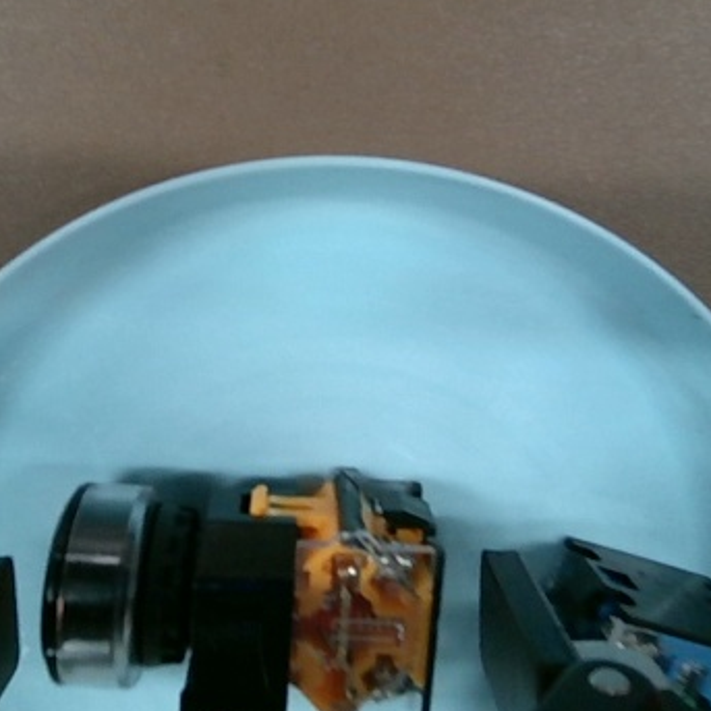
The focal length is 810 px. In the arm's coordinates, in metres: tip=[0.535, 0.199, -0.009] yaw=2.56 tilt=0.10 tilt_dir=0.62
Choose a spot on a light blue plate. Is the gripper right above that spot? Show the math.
Light blue plate: at (285, 316)
Going straight down, the gripper lands at: (252, 571)
Error right in the picture ≈ 0.008 m
Error up in the picture ≈ 0.053 m
Picture right, in the arm's axes = (cos(yaw), sin(yaw)) = (cos(2.56), sin(2.56)) = (-0.836, 0.549)
Picture up, in the arm's axes = (-sin(yaw), cos(yaw)) = (-0.549, -0.836)
Move = error right · picture right + error up · picture up = 0.008 · (-0.836, 0.549) + 0.053 · (-0.549, -0.836) = (-0.036, -0.040) m
New position = tip + move = (0.535, 0.199) + (-0.036, -0.040) = (0.499, 0.159) m
Length of the move = √((-0.036)² + (-0.040)²) = 0.054 m
Lined up (within 0.02 m)? 0.054 ≥ 0.02, so no
